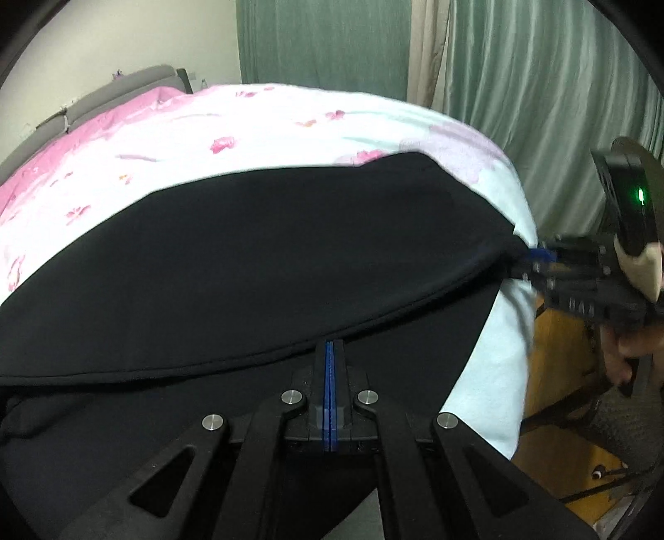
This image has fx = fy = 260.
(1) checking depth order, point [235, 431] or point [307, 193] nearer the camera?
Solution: Point [235, 431]
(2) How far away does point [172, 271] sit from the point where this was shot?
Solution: Roughly 16.7 centimetres
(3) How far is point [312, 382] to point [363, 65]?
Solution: Roughly 162.6 centimetres
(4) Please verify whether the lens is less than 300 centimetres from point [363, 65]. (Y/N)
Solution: Y
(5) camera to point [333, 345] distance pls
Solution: Roughly 11.5 centimetres
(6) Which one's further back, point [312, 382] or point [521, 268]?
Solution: Point [521, 268]
